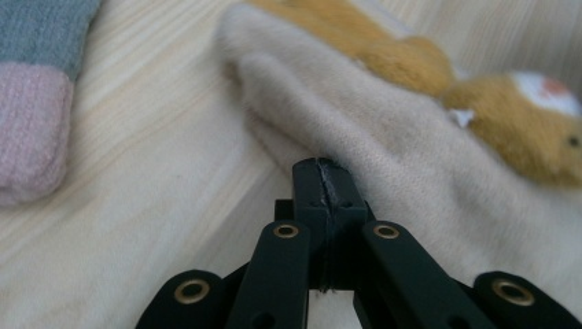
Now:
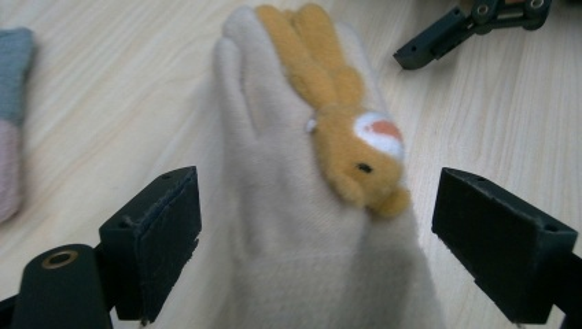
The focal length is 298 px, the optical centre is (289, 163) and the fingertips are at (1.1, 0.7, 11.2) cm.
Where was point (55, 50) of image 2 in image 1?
[126, 2]
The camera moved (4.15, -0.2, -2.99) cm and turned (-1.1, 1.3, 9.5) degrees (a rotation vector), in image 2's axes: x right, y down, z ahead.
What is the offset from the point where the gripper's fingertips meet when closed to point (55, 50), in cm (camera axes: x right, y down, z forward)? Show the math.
Same point in image 1: (126, 2)
Lens distortion: small
Corrected for the turn = (126, 2) rotated by (1.1, -1.3, -9.5) degrees = (90, 23)
Shift in x = 90 - 55 = 35 px
Pixels from centre = 90 - 289 = -199 px
Depth = (focal length * move right - pixels from centre * move ahead) / shift = (298 * 4.15 - (-199) * (-2.99)) / 35 = (1236.7 - 595.01) / 35 = 641.69 / 35 = 18.3 cm
Right of the camera: about -14.5 cm
Down from the camera: about -7.1 cm
From the fingertips = (right, down, depth) - fingertips = (-14.5, -7.1, 18.3) - (1.1, 0.7, 11.2) = (-15.6, -7.8, 7.1) cm
Between the fingers? no
